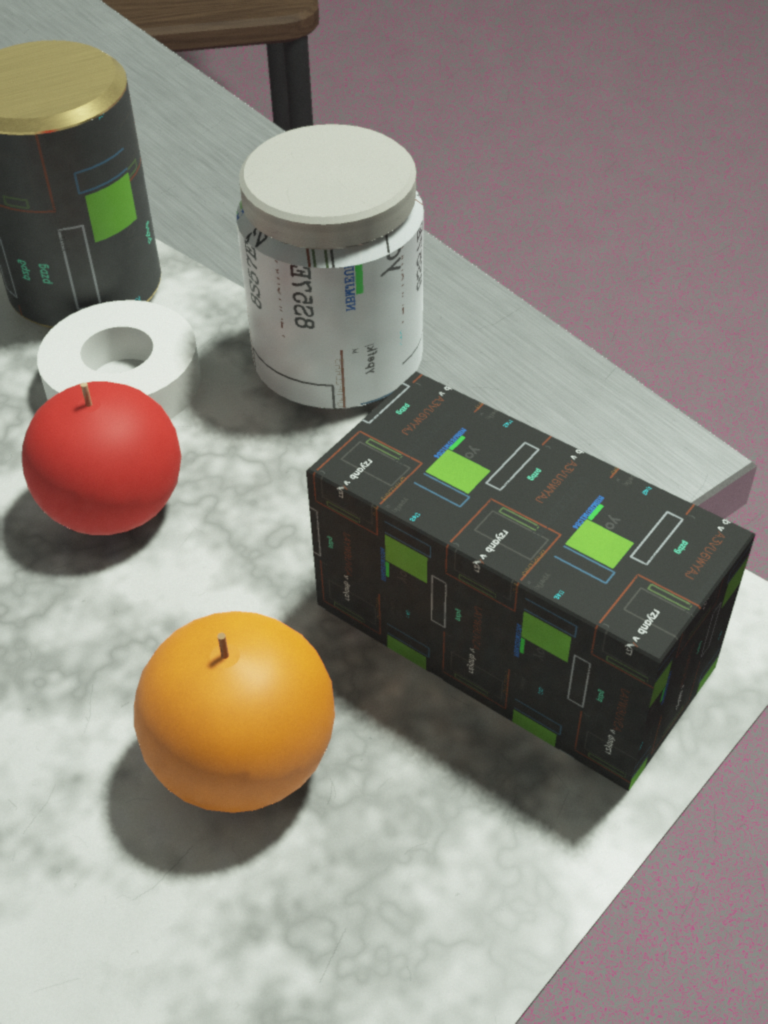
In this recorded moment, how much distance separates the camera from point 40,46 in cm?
55.6

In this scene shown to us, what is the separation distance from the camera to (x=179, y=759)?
1.269 ft

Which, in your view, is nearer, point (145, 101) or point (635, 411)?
point (635, 411)

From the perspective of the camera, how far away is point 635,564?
396 mm

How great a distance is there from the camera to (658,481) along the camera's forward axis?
20.74 inches

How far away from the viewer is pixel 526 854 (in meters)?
0.411

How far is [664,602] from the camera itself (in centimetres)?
38.6

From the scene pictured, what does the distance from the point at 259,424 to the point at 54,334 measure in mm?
102

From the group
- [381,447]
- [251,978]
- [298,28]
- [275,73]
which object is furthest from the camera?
[275,73]

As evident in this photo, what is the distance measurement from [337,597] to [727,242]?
5.035 feet

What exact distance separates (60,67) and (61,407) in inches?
6.50

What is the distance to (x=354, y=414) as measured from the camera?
21.79 inches

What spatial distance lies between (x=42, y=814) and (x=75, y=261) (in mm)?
255

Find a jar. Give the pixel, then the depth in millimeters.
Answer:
(332, 264), 493 millimeters

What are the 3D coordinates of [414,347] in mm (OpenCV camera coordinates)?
(13, -71, 551)

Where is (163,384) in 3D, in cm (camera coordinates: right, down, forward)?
(-9.4, -5.4, 54.0)

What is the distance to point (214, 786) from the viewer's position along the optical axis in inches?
15.30

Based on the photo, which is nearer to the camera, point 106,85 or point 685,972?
point 106,85
